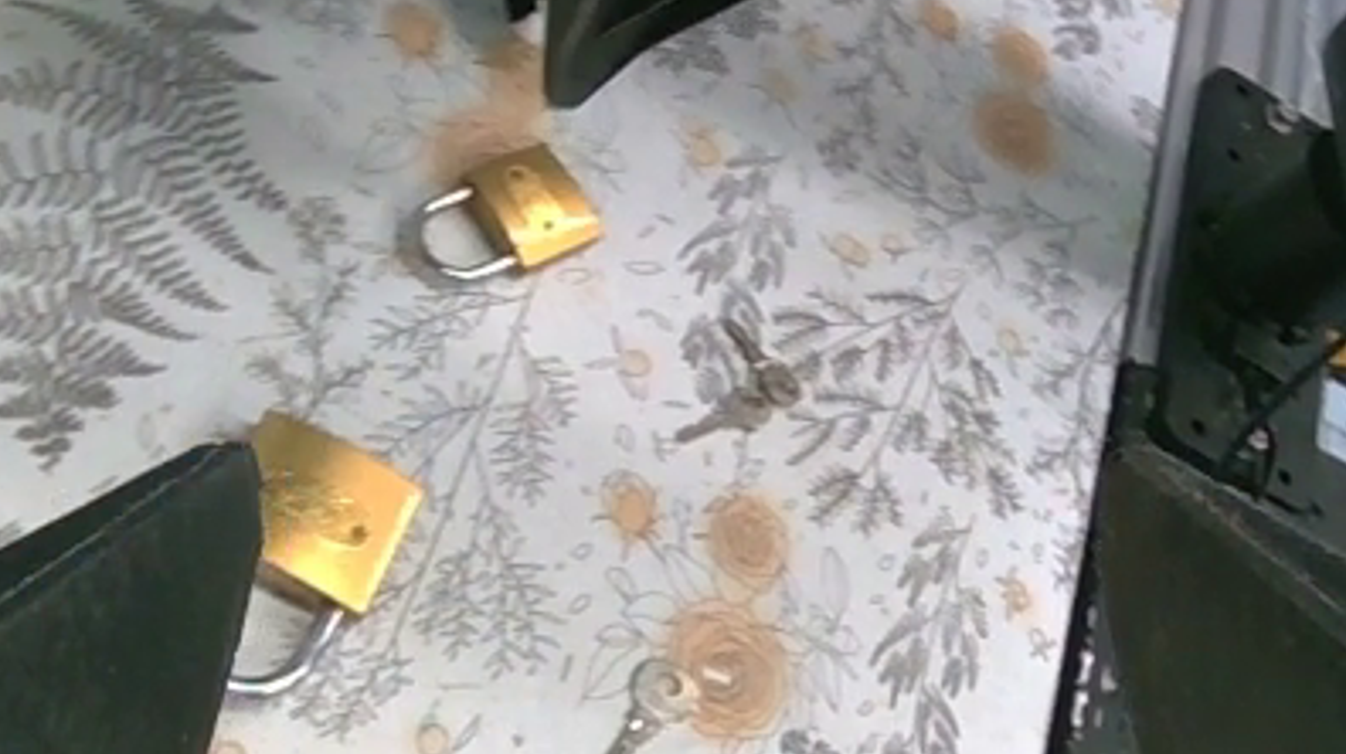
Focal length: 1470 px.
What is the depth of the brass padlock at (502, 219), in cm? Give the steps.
True size ≈ 3.6 cm
Edges: (479, 168), (526, 270)
Apparent size = √((526 − 479)² + (270 − 168)²) = 112 px
Distance from the camera = focal length × true size ÷ apparent size = 1470 × 3.6 ÷ 112 = 47.2 cm
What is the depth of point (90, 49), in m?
0.429
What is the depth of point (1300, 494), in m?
0.545
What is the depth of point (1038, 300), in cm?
54.3
